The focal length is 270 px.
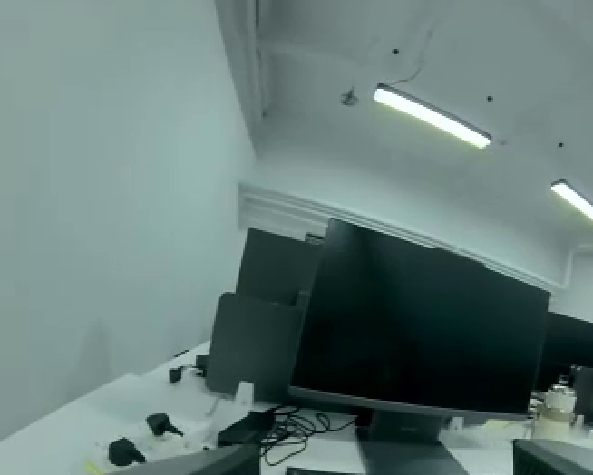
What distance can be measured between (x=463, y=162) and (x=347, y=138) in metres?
1.652

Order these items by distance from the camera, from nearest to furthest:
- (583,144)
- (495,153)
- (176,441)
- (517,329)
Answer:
(176,441) < (517,329) < (583,144) < (495,153)

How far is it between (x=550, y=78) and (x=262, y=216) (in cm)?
359.2

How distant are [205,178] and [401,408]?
2400 millimetres

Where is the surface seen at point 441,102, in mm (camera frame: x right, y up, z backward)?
(1480, 1621, -2790)

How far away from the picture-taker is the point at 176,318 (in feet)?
7.634

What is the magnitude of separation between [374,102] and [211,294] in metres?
2.876

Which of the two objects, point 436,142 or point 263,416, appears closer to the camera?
point 263,416

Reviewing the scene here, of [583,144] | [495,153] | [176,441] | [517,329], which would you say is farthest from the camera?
[495,153]

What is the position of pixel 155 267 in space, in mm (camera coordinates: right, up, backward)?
(-952, -161, -1906)

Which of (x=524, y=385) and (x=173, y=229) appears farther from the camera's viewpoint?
(x=173, y=229)

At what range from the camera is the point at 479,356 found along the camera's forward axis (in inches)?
16.52

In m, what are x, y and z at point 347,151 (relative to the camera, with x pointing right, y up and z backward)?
(0.637, 1.191, -3.814)

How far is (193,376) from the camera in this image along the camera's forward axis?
0.716 meters

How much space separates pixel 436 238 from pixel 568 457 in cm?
368.8

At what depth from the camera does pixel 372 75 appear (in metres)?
2.895

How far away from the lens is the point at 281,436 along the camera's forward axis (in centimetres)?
46.5

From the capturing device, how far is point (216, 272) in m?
3.201

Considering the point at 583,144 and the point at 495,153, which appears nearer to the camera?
the point at 583,144

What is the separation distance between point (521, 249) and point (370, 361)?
4.428 meters

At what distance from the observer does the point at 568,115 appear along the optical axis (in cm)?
195.5

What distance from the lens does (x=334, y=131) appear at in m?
3.895

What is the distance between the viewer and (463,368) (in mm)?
416
